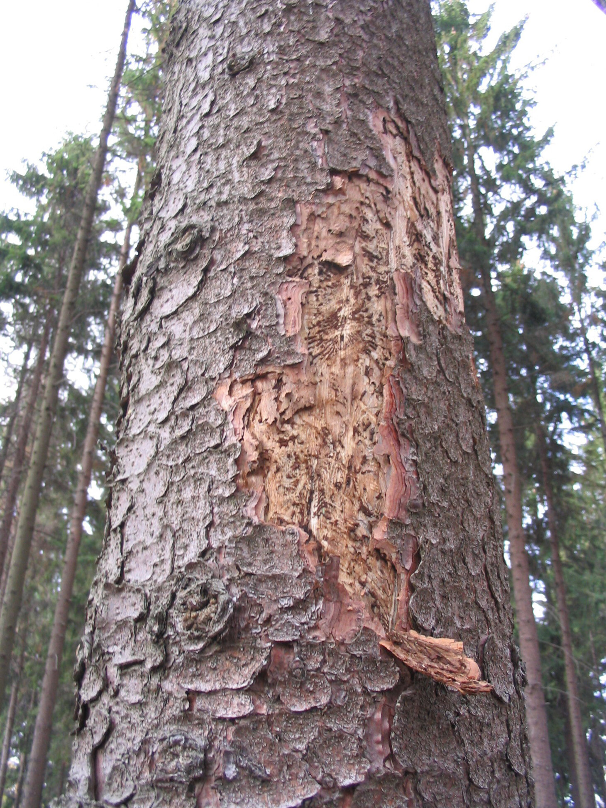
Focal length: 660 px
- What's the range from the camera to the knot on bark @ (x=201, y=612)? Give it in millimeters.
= 585
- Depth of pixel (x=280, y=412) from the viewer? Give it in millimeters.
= 671
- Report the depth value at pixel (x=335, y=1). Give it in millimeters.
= 853
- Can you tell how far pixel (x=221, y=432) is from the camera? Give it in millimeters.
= 662
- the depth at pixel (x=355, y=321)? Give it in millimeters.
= 713
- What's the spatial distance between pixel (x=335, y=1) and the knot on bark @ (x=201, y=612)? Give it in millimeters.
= 772
